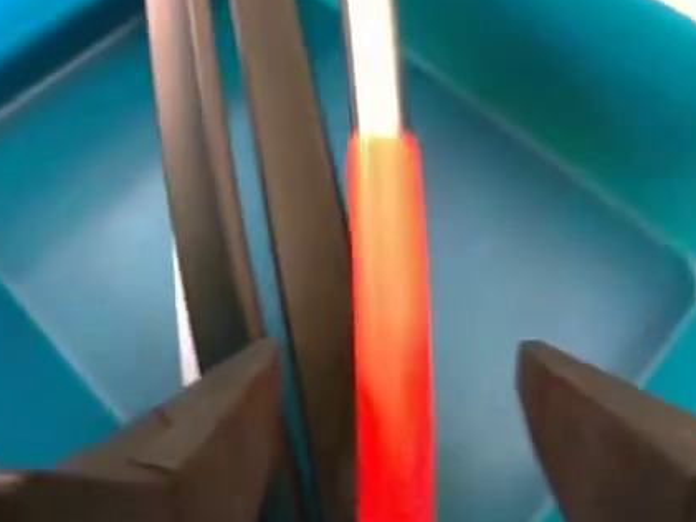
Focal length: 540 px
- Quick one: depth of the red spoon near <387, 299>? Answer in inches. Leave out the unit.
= 4.5
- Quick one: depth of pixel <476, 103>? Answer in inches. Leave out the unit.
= 8.0
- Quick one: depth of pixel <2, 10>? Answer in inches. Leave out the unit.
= 7.5
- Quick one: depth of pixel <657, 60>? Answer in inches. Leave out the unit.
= 5.9
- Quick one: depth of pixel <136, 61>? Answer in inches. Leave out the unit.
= 8.4
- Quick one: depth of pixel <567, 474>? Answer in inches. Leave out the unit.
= 3.4
